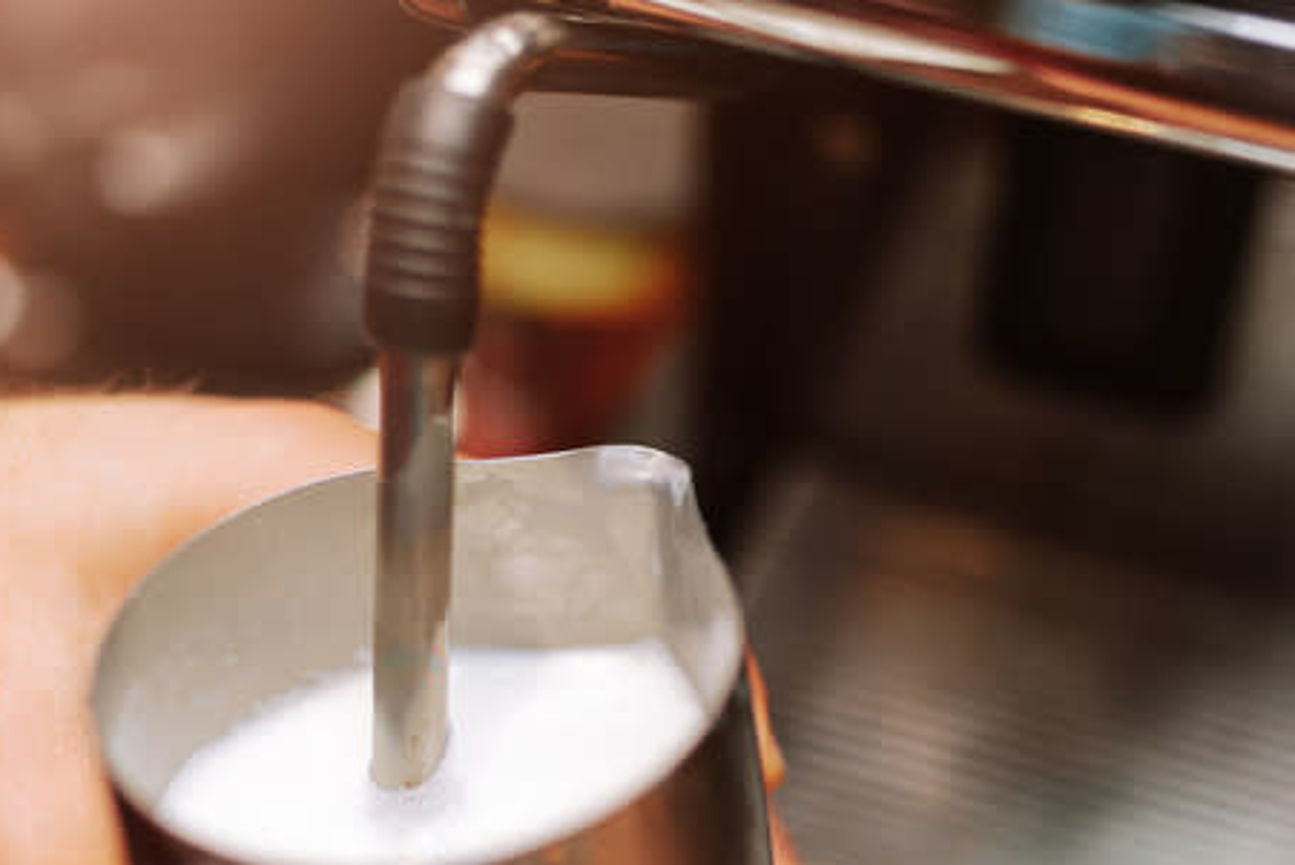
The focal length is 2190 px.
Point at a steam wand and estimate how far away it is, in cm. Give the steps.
Location: (446, 317)
Opposite edges: (371, 777), (532, 12)
Size in the image = √((532 − 371)² + (777 − 12)²) = 782 px
True size ≈ 11.5 cm
Depth = focal length × true size ÷ size in the image = 2190 × 11.5 ÷ 782 = 32.2 cm
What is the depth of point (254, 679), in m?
0.384
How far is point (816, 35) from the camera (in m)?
0.398
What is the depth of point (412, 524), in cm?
33.2
